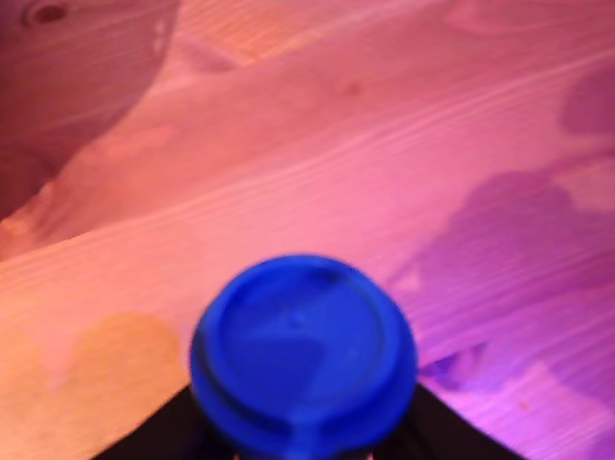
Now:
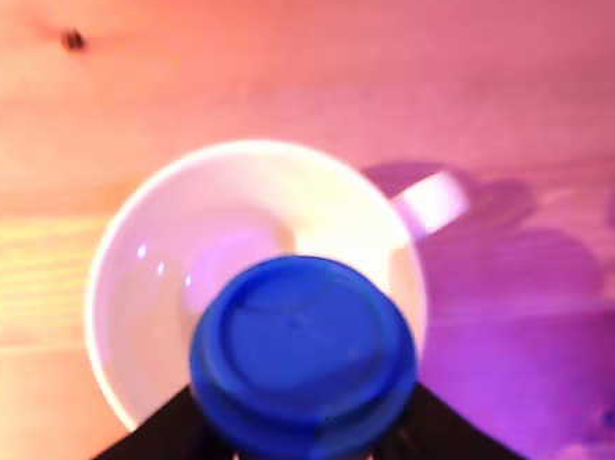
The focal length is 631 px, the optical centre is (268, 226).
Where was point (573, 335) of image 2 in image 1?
out of view
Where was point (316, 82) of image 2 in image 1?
[12, 385]
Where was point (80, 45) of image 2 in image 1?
out of view
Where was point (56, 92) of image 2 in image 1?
out of view
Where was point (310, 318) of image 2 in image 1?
moved
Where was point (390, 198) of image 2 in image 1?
out of view
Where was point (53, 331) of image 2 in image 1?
out of view
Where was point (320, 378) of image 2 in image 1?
moved
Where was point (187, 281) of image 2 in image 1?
out of view
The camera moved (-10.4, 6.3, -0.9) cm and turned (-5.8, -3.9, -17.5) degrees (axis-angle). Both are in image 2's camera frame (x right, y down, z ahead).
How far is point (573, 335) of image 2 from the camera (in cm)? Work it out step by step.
In image 1: out of view, so can't triangulate
Estimated depth ≈ 23.2 cm
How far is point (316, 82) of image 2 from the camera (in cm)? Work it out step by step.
In image 1: (12, 385)
Lens distortion: small
Without the rotation = (12, 385) rotated by (5.8, 3.9, 17.5) degrees = (39, 242)
Disparity in x = 39 - 316 = -277 px
Pixels from centre = 39 - 268 = -229 px
Depth = (focal length · move right - pixels from centre · move ahead) / disparity = (631 · (-10.4) - (-229) · (-0.9)) / (-277) = (-6562.4 - 206.1) / (-277) = -6768.5 / (-277) = 24.4 cm
